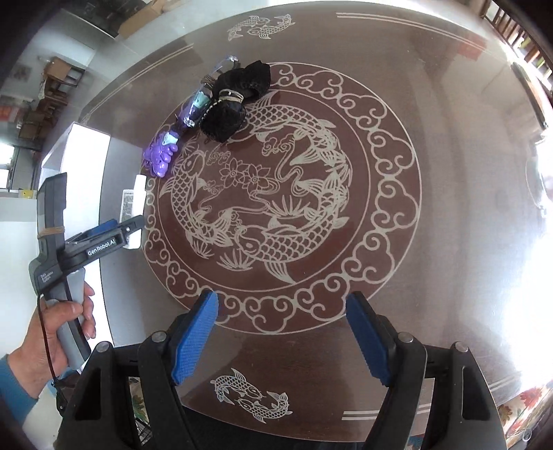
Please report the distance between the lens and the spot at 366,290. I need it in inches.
7.6
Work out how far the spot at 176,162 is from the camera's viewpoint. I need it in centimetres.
24.5
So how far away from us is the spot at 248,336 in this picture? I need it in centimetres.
22.4
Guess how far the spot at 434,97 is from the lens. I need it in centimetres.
16.2
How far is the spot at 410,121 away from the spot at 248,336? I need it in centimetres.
30.2
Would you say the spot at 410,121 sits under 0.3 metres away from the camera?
yep
